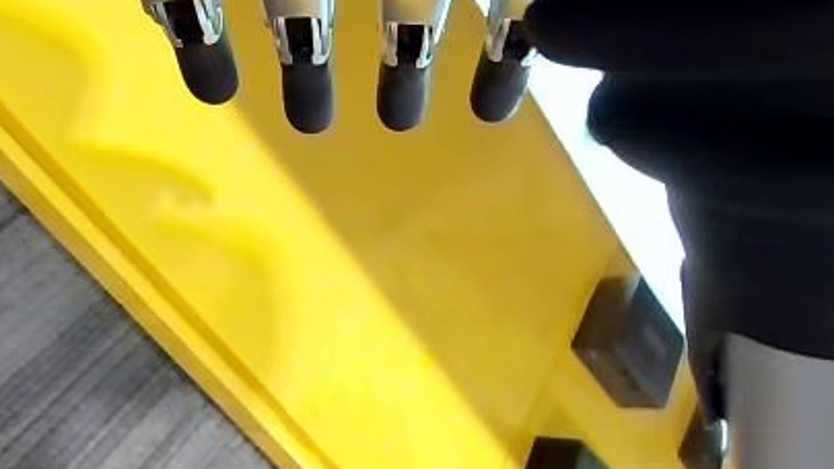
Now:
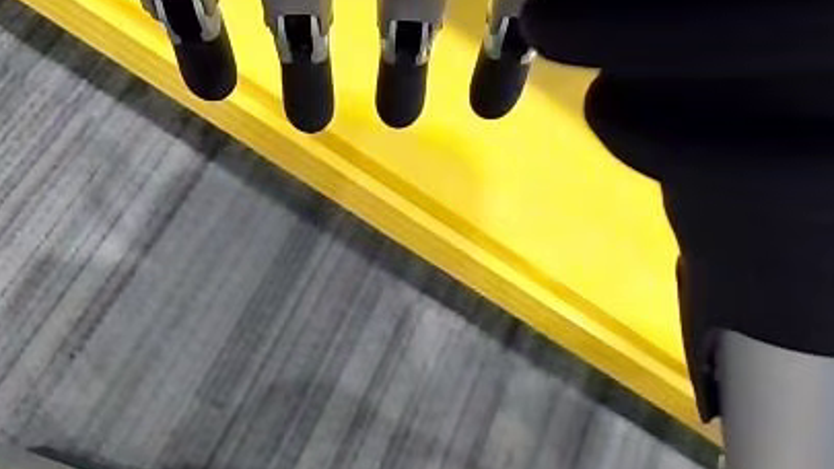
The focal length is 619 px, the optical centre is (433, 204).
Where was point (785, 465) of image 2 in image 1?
on the gripper
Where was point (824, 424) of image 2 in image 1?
on the gripper
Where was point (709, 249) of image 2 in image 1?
on the gripper
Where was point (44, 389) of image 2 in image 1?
out of view
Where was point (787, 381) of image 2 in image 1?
on the gripper
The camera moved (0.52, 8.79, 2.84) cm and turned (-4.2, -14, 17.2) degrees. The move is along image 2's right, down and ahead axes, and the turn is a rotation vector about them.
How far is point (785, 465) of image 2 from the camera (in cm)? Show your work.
Match in image 1: it moves with the camera, so can't triangulate
Estimated depth ≈ 10.2 cm
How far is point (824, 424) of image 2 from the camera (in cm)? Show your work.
Match in image 1: it moves with the camera, so can't triangulate
Estimated depth ≈ 9.1 cm
